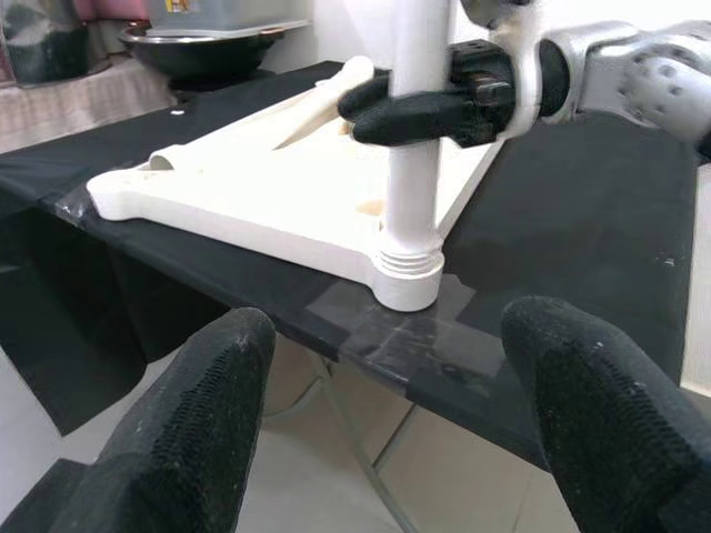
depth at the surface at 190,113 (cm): 76.8
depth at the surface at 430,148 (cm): 28.1
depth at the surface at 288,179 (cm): 51.5
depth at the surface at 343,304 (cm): 36.3
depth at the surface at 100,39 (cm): 108.1
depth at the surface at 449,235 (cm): 44.8
